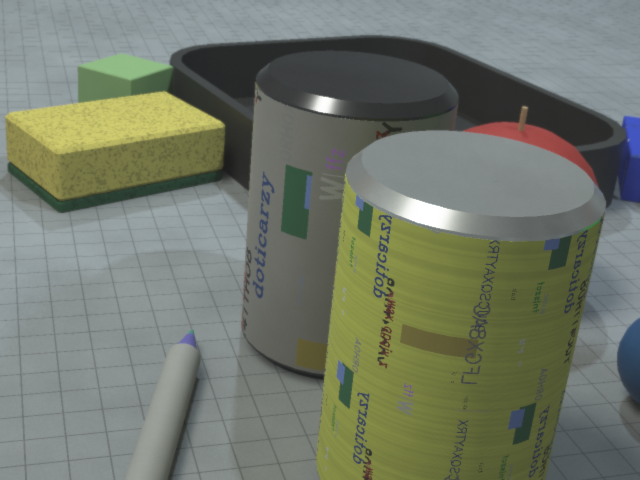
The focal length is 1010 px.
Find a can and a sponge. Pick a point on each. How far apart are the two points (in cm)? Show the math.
Can: at (454, 308), depth ≈ 26.4 cm
Sponge: at (113, 149), depth ≈ 50.1 cm
Gap across the image ≈ 15.2 cm
Depth gap = 50.1 - 26.4 = 23.7 cm
Straight-line distance = √(gap across the image² + depth gap²) = √(15.2² + 23.7²) = 28.2 cm
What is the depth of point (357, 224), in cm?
27.6
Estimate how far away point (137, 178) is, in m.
0.516
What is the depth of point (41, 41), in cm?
77.9
